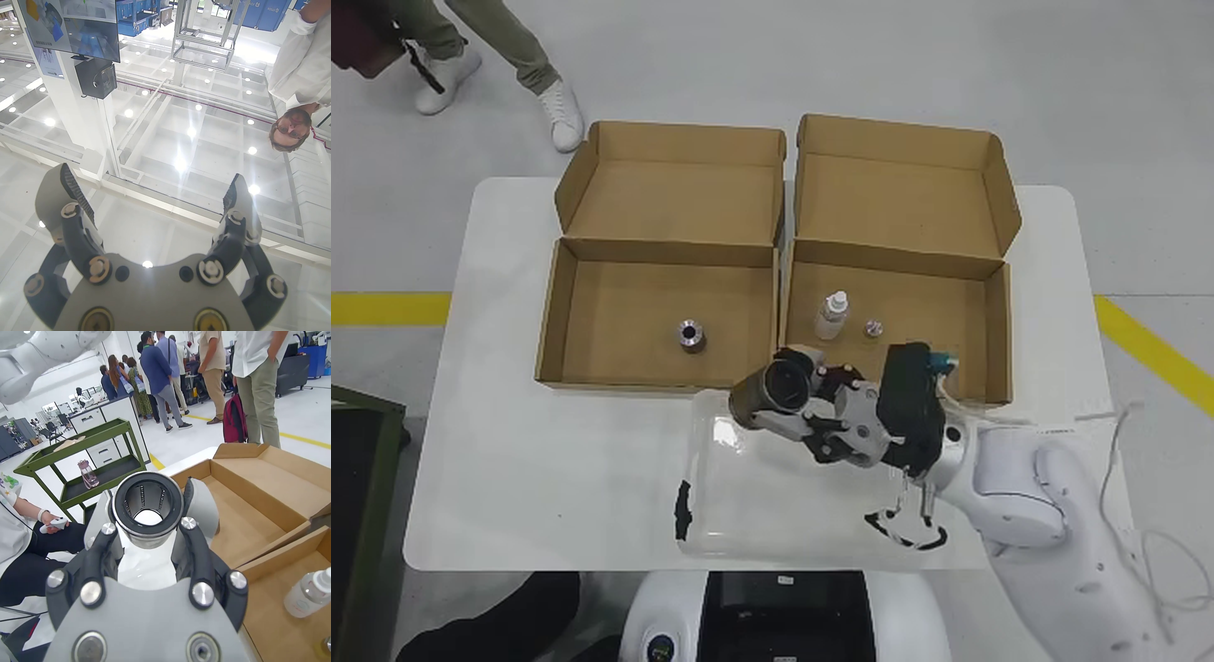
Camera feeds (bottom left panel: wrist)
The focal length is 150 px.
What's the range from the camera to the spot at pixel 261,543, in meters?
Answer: 0.333 meters from the camera.
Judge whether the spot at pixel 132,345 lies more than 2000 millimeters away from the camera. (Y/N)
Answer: Y
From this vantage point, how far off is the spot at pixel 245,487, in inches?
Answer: I'd estimate 16.1 inches.
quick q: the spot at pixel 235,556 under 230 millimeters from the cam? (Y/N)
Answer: N
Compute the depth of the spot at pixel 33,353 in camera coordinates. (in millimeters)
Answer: Roughly 322 millimeters.
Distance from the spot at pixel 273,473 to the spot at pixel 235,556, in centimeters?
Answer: Straight line: 28.3 centimeters.
